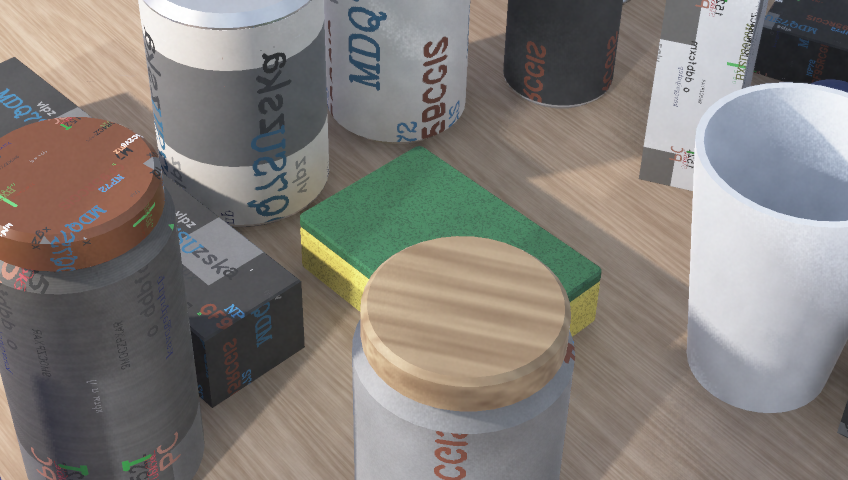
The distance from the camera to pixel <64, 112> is 63 cm.
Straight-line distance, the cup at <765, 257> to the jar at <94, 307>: 22 cm.
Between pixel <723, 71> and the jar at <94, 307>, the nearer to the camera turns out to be the jar at <94, 307>.
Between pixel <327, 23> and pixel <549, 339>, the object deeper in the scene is pixel <327, 23>.
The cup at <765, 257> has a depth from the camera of 50 cm.
